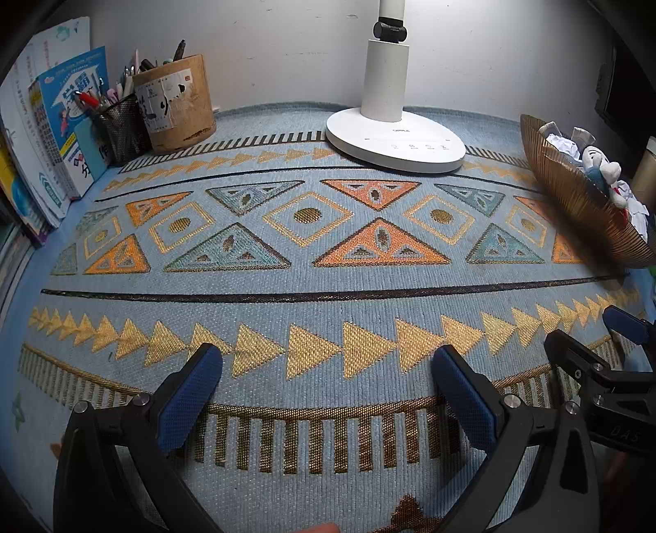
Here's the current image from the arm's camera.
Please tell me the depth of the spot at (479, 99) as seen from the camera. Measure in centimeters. 26.6 cm
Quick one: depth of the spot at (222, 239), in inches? 6.2 in
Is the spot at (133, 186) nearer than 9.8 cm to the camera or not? no
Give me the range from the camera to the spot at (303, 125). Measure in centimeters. 27.3 cm
